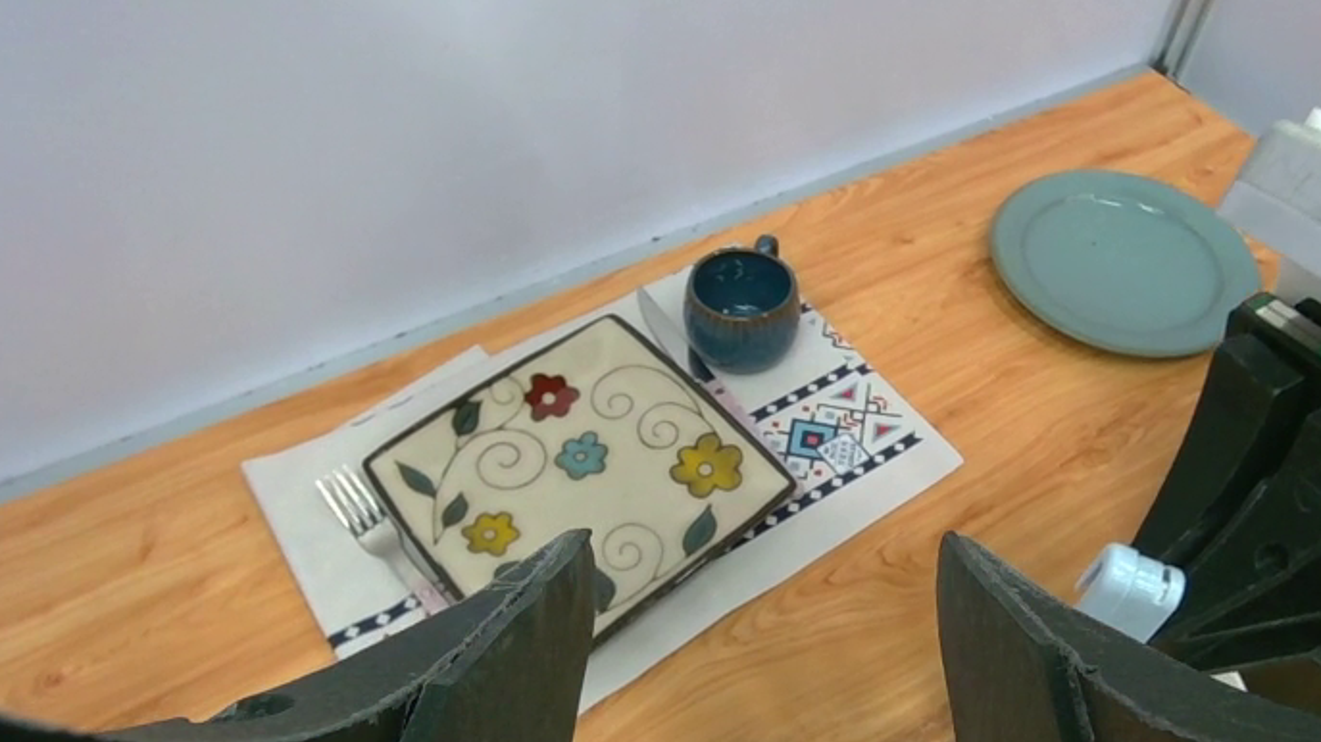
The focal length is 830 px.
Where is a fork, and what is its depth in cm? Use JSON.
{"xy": [358, 510], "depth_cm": 54.5}
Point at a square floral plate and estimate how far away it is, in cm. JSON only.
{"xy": [591, 443], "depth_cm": 57.8}
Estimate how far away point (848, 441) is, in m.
0.598
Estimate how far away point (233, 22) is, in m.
0.459
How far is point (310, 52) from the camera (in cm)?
49.0
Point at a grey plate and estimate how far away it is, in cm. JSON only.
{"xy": [1121, 260], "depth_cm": 70.2}
